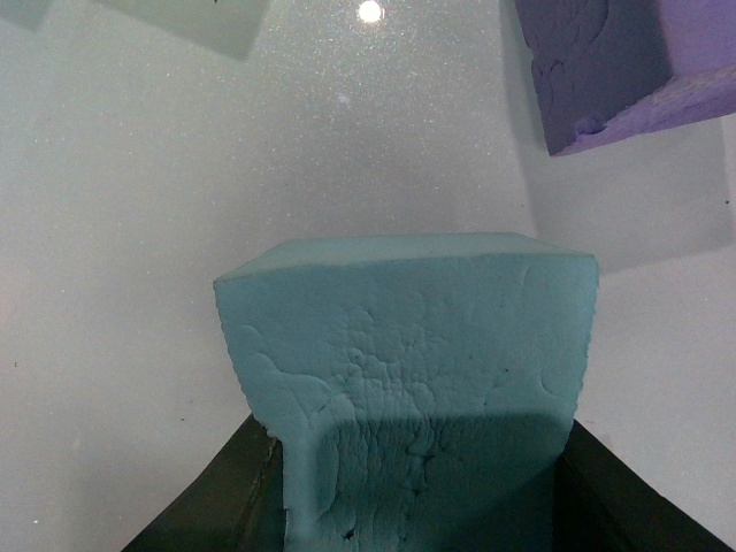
What's the camera depth reading for the purple foam cube seen at (610, 69), in centimetres? Reply in plain English. The purple foam cube seen at (610, 69) sits 9.5 cm from the camera.
What's the camera depth reading for the spot at pixel (477, 84), in centimetres? Reply in plain English. The spot at pixel (477, 84) sits 13.8 cm from the camera.
What's the camera depth reading for the spot at pixel (190, 331), in centimetres? Reply in plain English. The spot at pixel (190, 331) sits 14.1 cm from the camera.
What's the camera depth reading for the spot at pixel (627, 51), in centimetres? Reply in plain English. The spot at pixel (627, 51) sits 8.8 cm from the camera.
What's the camera depth reading for the spot at pixel (86, 150), in centimetres? Reply in plain English. The spot at pixel (86, 150) sits 13.8 cm from the camera.
What's the camera depth reading for the spot at pixel (351, 188), in centimetres? Reply in plain English. The spot at pixel (351, 188) sits 13.9 cm from the camera.
Is the spot at pixel (435, 359) located more distant from the camera compared to the spot at pixel (384, 99)? No.
